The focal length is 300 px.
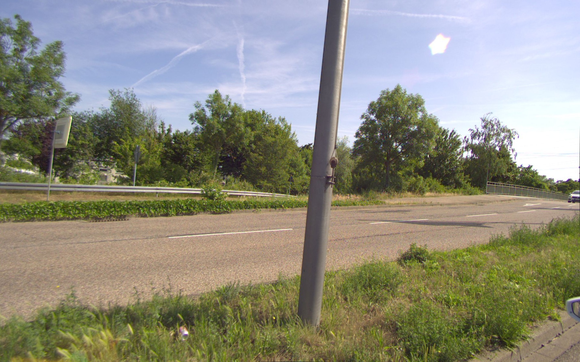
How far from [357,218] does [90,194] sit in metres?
13.8

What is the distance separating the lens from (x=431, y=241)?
6574 mm

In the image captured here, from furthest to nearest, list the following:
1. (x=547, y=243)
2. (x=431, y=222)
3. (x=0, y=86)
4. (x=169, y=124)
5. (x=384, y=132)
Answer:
(x=169, y=124), (x=384, y=132), (x=0, y=86), (x=431, y=222), (x=547, y=243)

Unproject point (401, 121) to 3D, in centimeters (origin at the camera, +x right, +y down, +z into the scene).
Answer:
(732, -401, 1999)

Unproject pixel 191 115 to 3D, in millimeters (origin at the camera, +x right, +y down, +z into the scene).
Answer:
(-7279, -4680, 21394)

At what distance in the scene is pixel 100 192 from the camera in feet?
52.2

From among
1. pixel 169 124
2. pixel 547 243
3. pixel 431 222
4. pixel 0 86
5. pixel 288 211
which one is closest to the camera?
pixel 547 243

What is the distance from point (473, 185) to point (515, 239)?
2593 cm

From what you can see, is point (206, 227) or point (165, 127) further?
point (165, 127)

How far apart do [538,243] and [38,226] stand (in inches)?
455

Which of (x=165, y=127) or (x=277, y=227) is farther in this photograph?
(x=165, y=127)

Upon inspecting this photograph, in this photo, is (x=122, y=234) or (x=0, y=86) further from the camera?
(x=0, y=86)

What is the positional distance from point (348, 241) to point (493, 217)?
28.8 feet

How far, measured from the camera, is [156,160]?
915 inches

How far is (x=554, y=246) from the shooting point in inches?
236

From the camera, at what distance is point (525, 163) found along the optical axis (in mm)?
49769

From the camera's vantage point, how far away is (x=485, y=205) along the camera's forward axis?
60.9ft

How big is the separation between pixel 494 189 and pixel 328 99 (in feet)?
120

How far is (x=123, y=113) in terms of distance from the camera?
3429cm

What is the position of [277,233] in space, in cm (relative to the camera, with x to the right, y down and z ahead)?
(-34, 114, 701)

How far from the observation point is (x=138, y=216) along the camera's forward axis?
9077 millimetres

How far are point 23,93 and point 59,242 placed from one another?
40.6ft

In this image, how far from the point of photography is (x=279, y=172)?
112 feet
